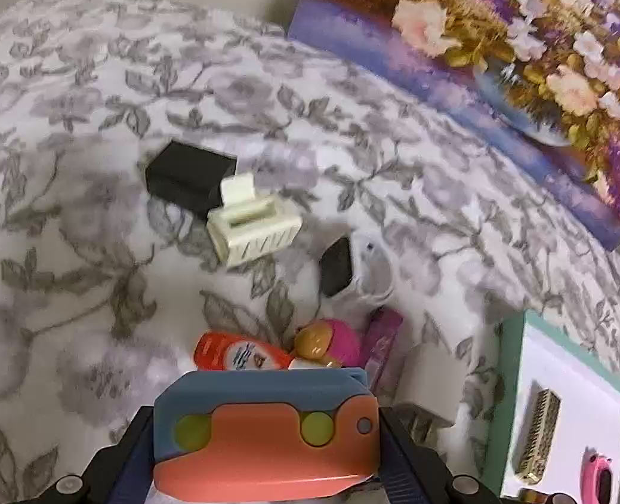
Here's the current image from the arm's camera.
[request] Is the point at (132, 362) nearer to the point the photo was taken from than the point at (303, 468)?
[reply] no
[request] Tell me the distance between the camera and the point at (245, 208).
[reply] 233 mm
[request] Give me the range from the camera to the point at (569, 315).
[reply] 336 mm
